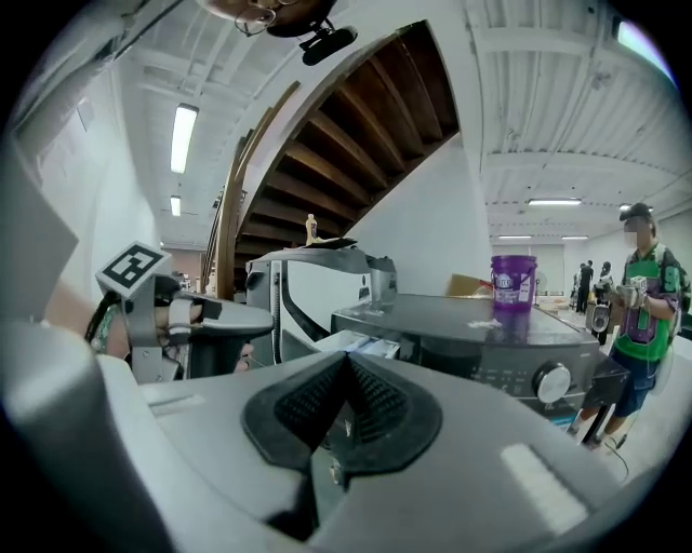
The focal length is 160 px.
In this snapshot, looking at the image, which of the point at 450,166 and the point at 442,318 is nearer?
the point at 442,318

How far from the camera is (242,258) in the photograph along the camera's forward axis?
1648 mm

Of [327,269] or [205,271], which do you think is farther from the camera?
[205,271]

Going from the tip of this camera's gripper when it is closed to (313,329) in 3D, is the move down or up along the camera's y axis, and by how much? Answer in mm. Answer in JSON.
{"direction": "down", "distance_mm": 195}

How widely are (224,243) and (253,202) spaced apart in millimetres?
472

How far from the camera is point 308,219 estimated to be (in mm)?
948

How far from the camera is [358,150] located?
1212 mm

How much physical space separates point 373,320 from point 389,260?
3.807 feet

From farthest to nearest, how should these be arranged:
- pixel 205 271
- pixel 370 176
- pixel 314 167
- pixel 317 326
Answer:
pixel 205 271 > pixel 370 176 > pixel 314 167 > pixel 317 326

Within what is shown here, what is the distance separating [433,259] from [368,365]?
5.413ft

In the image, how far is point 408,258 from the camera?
1647 mm

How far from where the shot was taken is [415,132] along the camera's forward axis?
1189 mm

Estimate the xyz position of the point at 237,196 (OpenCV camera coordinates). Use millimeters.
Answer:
(-1066, -716, 1288)

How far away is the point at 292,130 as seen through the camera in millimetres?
815

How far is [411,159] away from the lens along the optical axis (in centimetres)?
155.2

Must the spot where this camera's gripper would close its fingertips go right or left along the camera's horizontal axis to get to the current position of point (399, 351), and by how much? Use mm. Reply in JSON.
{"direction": "right", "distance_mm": 104}

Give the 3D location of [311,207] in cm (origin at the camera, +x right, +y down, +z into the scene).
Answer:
(-39.7, -66.7, 162.4)

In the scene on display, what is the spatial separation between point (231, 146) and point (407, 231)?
7.919 ft

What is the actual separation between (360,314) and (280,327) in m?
0.475

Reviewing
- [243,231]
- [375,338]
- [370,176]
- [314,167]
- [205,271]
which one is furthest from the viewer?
[205,271]

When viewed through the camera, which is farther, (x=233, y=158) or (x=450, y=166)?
(x=450, y=166)

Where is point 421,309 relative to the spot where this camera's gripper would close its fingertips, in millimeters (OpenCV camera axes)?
(226, 64, 366)

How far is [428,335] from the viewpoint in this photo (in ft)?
0.868

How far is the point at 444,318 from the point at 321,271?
48.1cm

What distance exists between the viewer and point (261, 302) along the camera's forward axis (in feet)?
2.538

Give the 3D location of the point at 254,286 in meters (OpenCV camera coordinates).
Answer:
(-0.515, 0.084, 0.808)

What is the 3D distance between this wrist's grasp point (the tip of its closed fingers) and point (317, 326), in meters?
0.592
